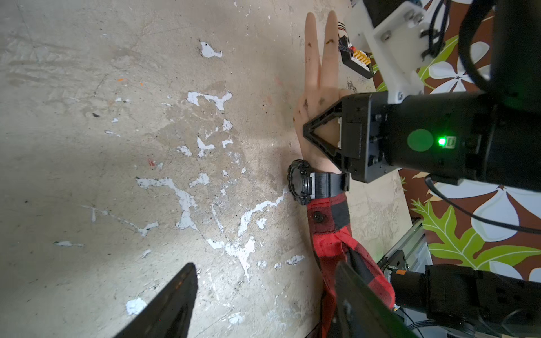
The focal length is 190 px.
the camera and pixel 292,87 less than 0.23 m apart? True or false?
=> false
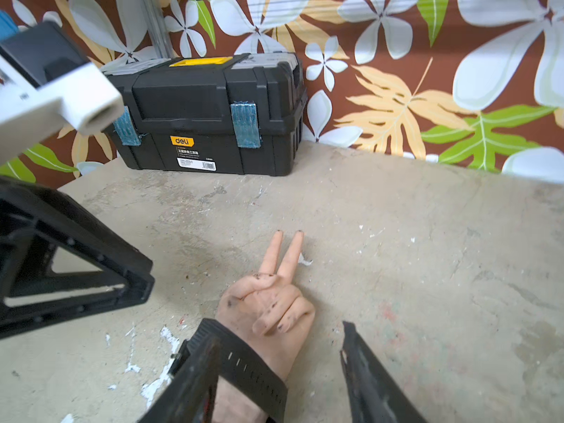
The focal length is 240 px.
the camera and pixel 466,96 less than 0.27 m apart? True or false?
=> false
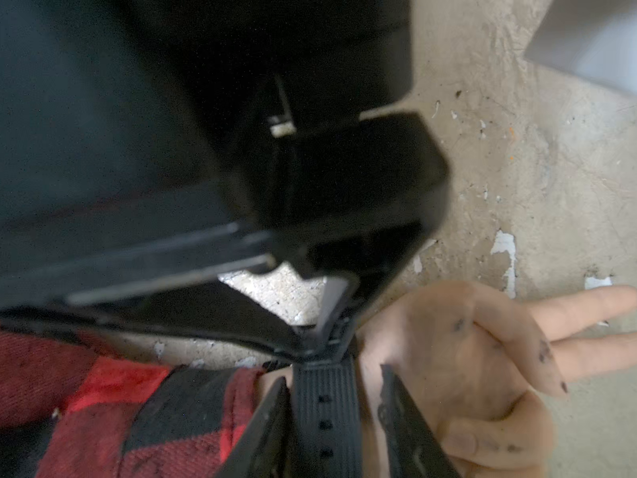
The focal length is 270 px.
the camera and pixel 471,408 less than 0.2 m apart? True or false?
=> true
